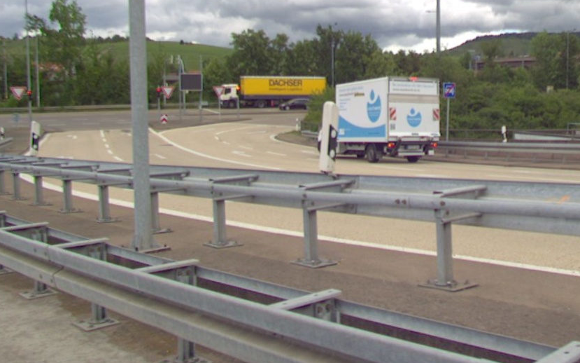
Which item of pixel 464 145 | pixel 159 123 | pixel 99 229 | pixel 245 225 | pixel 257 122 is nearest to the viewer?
pixel 99 229

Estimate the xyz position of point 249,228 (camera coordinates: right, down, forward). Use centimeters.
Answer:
(-44, 53, 833)

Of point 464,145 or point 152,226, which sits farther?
point 464,145

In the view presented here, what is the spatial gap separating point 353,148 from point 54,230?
20361 millimetres

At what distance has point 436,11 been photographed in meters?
72.1

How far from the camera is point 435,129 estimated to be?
23.9m

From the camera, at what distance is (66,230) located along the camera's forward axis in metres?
8.02

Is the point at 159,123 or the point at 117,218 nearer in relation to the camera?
the point at 117,218

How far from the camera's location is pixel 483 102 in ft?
234

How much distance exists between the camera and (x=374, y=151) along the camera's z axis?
25179 mm

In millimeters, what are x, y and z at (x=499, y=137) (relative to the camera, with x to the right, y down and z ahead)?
(21063, -4237, 67730)

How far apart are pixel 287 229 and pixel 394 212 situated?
128 inches

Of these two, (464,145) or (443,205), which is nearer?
(443,205)

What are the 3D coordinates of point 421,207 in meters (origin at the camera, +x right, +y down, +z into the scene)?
(0.84, 0.16, 4.37)

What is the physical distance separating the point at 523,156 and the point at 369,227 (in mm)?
18202

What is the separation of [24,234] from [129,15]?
3.34m

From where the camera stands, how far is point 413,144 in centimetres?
2352

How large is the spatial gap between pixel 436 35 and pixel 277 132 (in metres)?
23.0

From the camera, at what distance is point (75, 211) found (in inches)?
389

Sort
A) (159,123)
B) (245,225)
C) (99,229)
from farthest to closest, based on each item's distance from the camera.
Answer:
1. (159,123)
2. (245,225)
3. (99,229)

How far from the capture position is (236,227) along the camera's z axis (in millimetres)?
8463

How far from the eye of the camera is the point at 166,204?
11.7 m

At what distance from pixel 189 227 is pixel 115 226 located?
800 millimetres
